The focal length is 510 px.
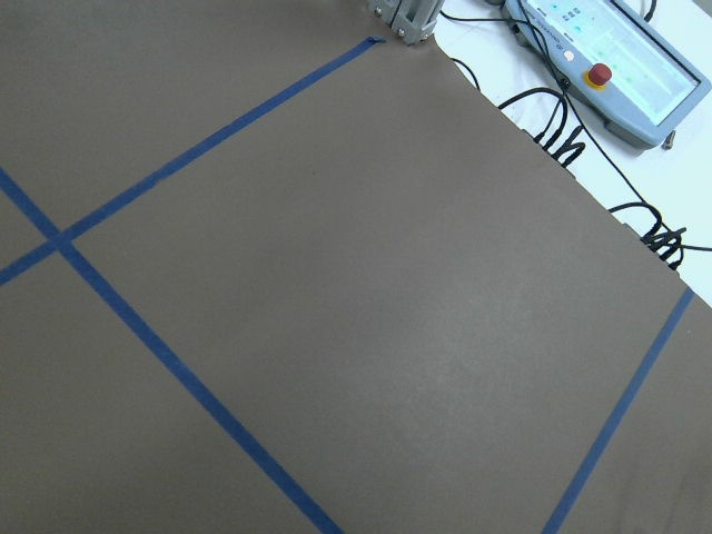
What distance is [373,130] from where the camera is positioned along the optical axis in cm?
47.6

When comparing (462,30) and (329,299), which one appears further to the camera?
(462,30)

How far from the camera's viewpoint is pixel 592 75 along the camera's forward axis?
69.9 cm

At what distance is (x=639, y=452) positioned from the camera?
1.385 ft

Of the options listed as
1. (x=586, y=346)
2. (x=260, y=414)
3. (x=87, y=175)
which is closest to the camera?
(x=260, y=414)

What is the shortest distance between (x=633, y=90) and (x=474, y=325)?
51.9 centimetres

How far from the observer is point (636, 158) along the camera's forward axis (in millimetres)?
721

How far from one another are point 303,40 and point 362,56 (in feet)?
0.19

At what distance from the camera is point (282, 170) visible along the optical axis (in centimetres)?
43.1

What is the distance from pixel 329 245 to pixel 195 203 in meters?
0.11

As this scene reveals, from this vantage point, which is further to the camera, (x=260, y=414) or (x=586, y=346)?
(x=586, y=346)

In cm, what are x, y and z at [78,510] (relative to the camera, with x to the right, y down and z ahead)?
(-16.3, 14.4, 30.0)

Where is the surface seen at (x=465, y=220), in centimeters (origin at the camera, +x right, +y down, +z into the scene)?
(9.8, -4.0, 46.5)

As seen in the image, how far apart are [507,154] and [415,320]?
0.21 metres

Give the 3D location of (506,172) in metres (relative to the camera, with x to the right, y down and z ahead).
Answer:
(0.146, -0.090, 0.502)

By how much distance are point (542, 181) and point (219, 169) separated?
1.016ft

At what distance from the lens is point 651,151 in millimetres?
737

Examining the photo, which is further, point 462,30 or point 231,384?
point 462,30

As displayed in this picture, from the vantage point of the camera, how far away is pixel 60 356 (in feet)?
1.08

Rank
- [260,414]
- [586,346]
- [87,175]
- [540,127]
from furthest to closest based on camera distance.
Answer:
[540,127], [586,346], [87,175], [260,414]

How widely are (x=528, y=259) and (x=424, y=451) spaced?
0.658 feet

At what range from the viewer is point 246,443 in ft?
1.12

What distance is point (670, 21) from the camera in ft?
2.92
